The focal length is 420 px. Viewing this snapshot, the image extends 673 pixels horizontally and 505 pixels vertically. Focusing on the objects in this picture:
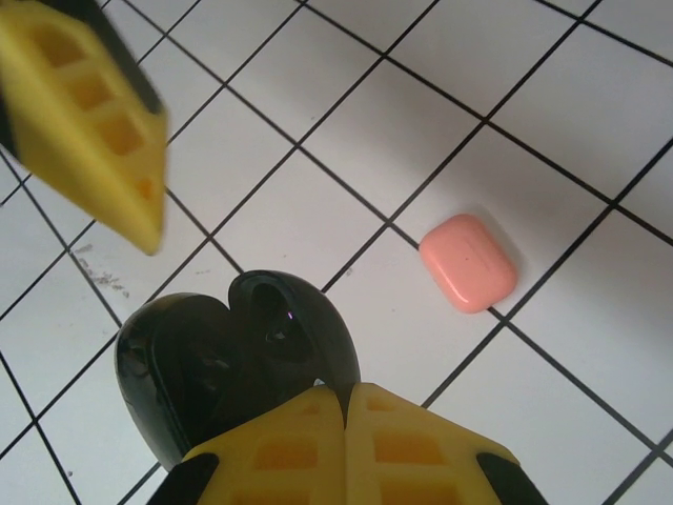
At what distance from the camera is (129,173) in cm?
10.4

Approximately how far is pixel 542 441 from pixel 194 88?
381mm

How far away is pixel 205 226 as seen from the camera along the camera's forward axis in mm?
331

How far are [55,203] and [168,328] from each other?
37.5 centimetres

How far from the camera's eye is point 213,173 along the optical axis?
0.34 meters

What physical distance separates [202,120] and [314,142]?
0.360ft

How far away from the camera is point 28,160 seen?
103 mm

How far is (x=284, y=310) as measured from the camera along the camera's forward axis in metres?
0.09

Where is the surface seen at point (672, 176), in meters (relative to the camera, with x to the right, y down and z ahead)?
(0.207, -0.050, 0.253)

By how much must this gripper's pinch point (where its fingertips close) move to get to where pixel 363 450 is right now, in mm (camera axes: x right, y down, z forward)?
(2, -5, -29)

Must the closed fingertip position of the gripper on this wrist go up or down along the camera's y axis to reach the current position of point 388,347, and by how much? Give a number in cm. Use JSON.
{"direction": "down", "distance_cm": 2.5}

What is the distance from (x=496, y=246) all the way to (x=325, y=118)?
16.8 cm

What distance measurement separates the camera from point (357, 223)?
0.980ft

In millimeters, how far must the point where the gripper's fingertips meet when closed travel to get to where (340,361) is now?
13

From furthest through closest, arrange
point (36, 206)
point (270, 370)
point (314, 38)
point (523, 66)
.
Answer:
point (36, 206) > point (314, 38) > point (523, 66) > point (270, 370)

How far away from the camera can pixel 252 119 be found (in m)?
0.35

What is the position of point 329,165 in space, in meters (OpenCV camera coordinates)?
(-0.005, -0.069, 0.317)

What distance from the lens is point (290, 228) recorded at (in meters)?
0.31

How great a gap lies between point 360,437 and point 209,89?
1.206 ft

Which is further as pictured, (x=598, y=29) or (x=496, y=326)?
(x=598, y=29)

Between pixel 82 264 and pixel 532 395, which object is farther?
pixel 82 264

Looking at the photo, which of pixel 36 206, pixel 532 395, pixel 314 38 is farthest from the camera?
pixel 36 206

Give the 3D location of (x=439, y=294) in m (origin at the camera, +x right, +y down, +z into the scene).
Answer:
(0.067, 0.024, 0.271)

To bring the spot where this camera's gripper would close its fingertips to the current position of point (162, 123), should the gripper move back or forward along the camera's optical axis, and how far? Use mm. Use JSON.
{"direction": "forward", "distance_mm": 19}

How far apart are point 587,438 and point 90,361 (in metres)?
0.35

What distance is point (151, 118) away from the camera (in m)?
0.11

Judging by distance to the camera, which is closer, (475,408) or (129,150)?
(129,150)
